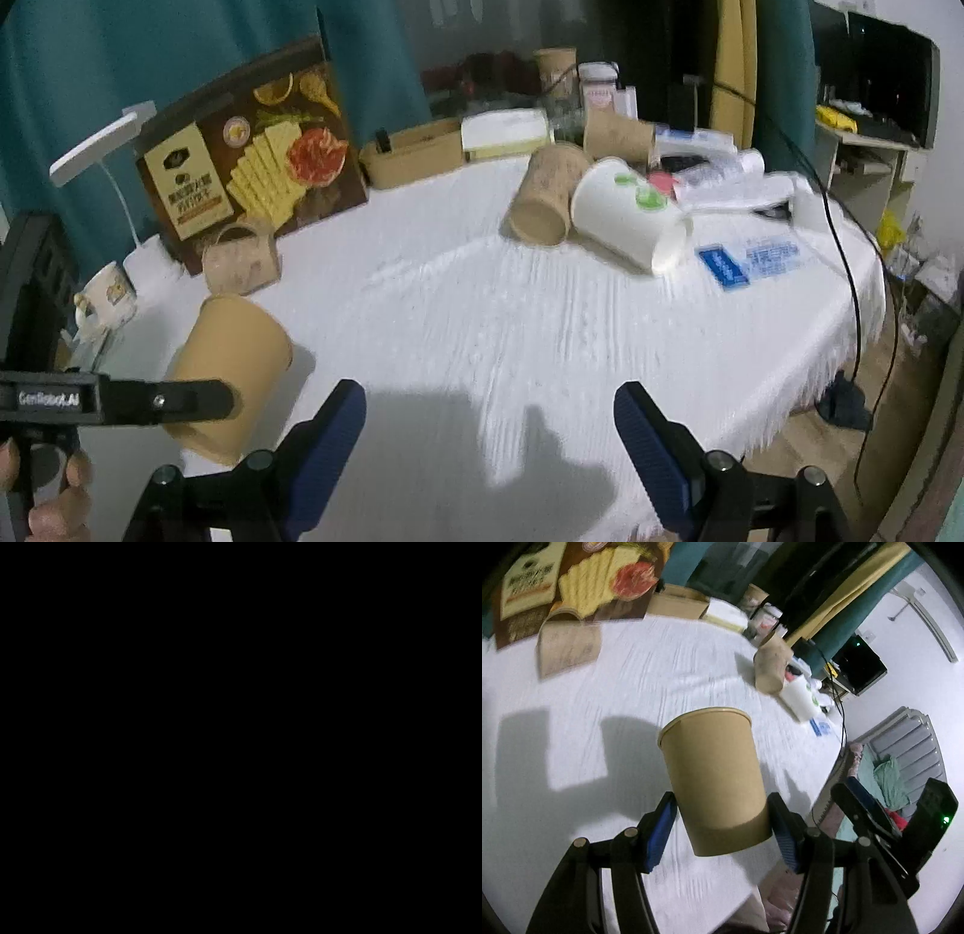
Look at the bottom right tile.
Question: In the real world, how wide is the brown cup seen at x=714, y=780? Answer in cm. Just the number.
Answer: 5

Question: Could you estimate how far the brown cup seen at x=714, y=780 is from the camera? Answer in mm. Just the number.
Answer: 94

